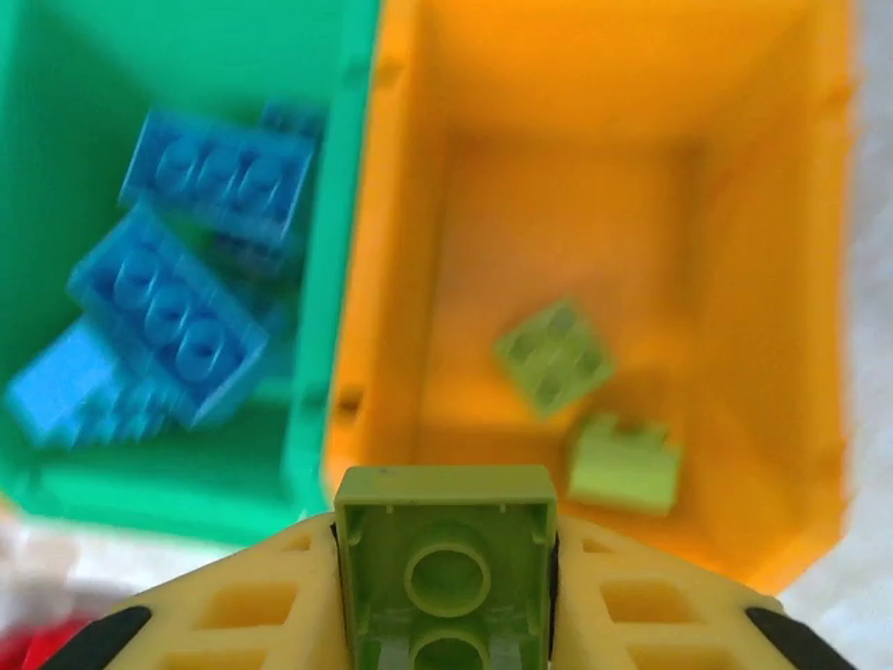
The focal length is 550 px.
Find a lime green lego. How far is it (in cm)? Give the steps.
Position in the image: (444, 547)
Edges: (341, 568), (549, 568)
Span in the image = 549 - 341 = 208 px
Physical span ≈ 3.0 cm
Distance from the camera = focal length * physical span / span in the image = 550 * 3.0 / 208 = 7.9 cm
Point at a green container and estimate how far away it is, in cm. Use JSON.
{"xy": [85, 63], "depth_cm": 18.2}
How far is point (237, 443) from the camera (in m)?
0.204
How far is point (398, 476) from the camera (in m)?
0.083
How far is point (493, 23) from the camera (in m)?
0.158
